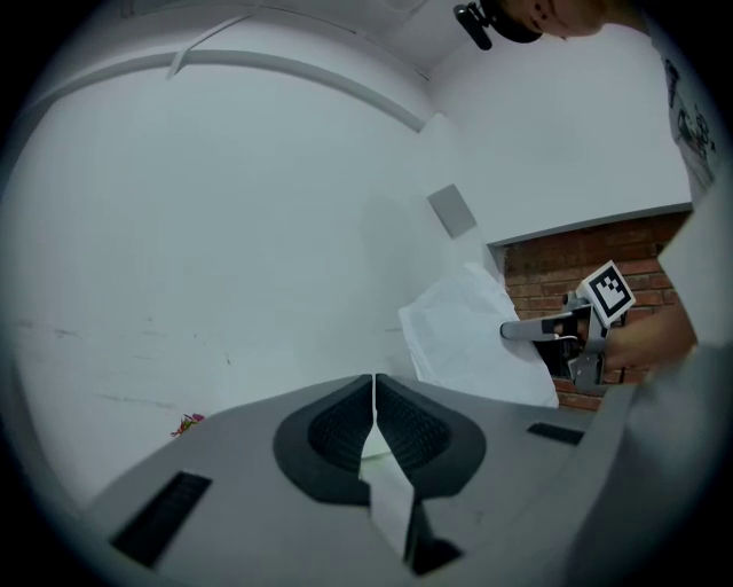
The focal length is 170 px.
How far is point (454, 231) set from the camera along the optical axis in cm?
75.1

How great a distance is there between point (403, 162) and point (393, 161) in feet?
0.23

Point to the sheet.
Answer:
(470, 338)

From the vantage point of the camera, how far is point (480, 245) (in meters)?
0.66

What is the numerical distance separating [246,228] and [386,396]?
462 millimetres

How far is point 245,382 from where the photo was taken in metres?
0.33

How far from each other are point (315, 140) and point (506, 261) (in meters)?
0.96

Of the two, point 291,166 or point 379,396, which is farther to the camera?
point 291,166

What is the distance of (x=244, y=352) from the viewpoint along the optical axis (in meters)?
0.34

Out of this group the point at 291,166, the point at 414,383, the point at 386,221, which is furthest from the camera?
the point at 386,221

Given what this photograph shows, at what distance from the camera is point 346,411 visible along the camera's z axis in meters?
0.08

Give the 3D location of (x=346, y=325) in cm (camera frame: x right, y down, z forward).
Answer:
(-6.3, 9.4, 47.6)

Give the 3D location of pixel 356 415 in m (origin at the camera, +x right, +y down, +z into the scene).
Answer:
(-0.007, 0.070, 0.085)

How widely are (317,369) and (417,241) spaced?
57.2 cm

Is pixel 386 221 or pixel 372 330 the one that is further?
pixel 386 221

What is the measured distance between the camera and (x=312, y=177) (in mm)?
454

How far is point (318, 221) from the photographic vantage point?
459 millimetres

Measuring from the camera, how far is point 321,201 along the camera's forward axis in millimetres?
466
